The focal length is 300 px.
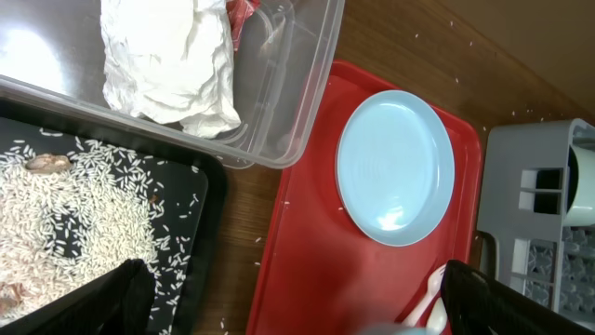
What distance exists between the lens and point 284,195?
0.31m

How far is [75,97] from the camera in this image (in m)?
0.24

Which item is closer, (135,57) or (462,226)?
(135,57)

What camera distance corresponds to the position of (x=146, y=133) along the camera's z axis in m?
0.24

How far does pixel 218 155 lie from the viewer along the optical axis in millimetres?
281

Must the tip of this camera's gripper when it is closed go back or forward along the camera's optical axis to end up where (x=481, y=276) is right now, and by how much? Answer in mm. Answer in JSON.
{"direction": "back", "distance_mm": 18}

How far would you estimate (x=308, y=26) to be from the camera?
0.27m

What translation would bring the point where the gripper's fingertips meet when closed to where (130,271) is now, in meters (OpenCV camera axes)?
(-0.046, -0.005, -0.011)

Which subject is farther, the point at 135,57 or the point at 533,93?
the point at 533,93

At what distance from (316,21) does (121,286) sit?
23.7 cm

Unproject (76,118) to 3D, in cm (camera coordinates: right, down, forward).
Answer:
(-16.6, -3.7, 22.4)

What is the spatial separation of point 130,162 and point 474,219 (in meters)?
0.44

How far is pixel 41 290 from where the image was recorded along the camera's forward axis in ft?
0.73

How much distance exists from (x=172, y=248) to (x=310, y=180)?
0.15 metres

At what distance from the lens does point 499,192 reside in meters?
0.44

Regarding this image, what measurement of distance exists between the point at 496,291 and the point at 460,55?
46.8 cm

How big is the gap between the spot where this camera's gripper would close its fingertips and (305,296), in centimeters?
24.7

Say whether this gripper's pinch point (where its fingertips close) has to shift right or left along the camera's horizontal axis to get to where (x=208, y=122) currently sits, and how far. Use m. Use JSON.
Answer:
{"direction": "left", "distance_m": 0.077}

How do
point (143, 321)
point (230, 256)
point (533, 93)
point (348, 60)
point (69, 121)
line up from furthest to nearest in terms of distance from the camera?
point (533, 93), point (348, 60), point (230, 256), point (69, 121), point (143, 321)

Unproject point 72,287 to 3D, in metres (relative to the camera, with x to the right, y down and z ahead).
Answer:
(-0.174, 0.091, 0.230)

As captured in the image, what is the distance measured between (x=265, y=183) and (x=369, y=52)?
8.23 inches

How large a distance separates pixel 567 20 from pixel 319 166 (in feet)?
1.37

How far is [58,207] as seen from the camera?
228 mm

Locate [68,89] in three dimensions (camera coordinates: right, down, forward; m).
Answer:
(-0.181, -0.062, 0.235)

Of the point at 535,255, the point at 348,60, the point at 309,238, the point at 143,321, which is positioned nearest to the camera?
the point at 143,321

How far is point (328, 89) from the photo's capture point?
0.34 metres

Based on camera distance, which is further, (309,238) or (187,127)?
(309,238)
